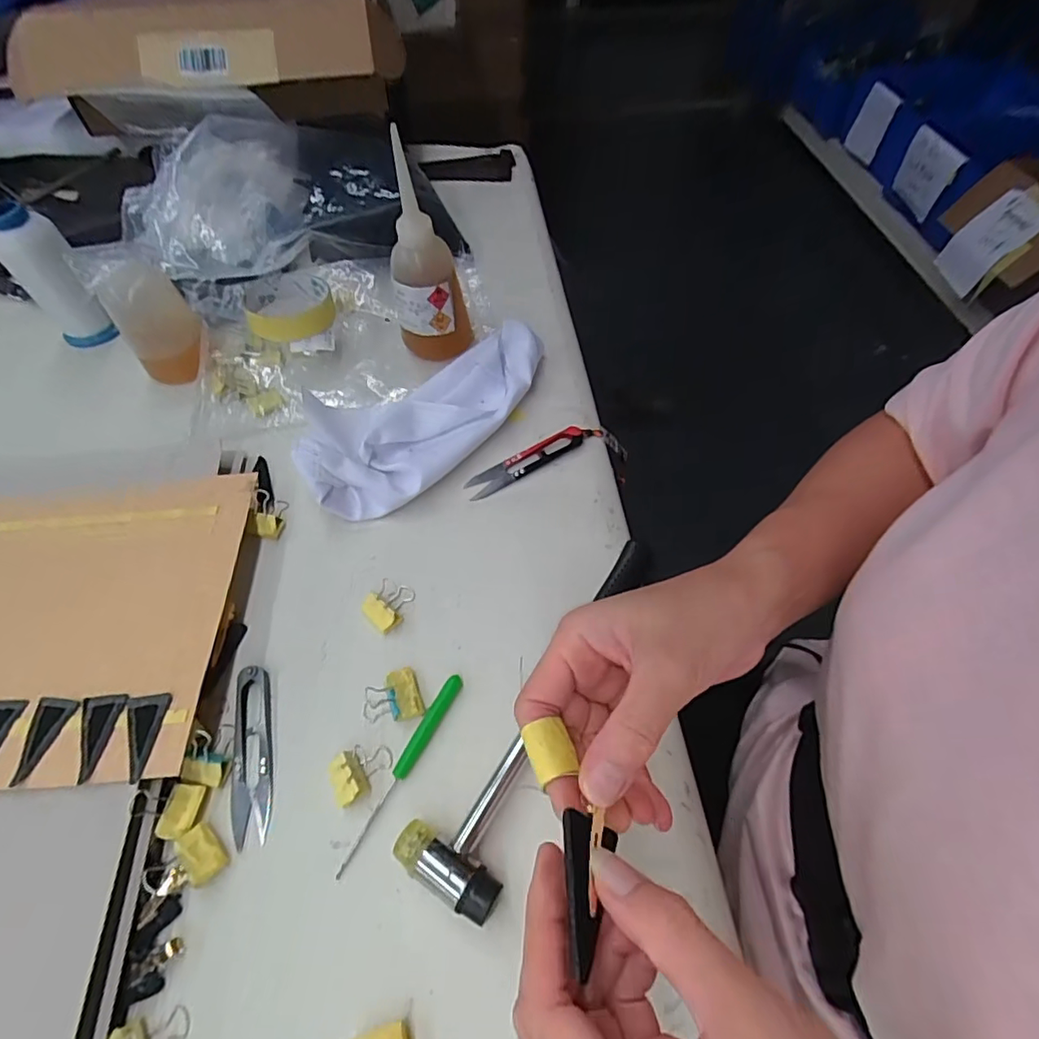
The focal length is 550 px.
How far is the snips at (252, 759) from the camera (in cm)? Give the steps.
Edges: (243, 668), (243, 848)
Physical span ≈ 11.0 cm
Span in pixels = 848 - 668 = 180 px
Depth = focal length · physical span / span in pixels = 550 · 11.0 / 180 = 33.6 cm
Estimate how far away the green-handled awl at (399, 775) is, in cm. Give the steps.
Edges: (458, 675), (336, 879)
Physical span ≈ 14.1 cm
Span in pixels = √((458 - 336)² + (879 - 675)²) = 238 px
Depth = focal length · physical span / span in pixels = 550 · 14.1 / 238 = 32.6 cm
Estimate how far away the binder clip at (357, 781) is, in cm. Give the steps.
Edges: (334, 797), (391, 752)
Physical span ≈ 4.3 cm
Span in pixels = √((391 - 334)² + (797 - 752)²) = 73 px
Depth = focal length · physical span / span in pixels = 550 · 4.3 / 73 = 32.4 cm
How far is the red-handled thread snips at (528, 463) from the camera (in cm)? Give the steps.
Edges: (472, 497), (605, 431)
Physical span ≈ 12.1 cm
Span in pixels = √((605 - 472)² + (497 - 431)²) = 148 px
Depth = focal length · physical span / span in pixels = 550 · 12.1 / 148 = 45.0 cm
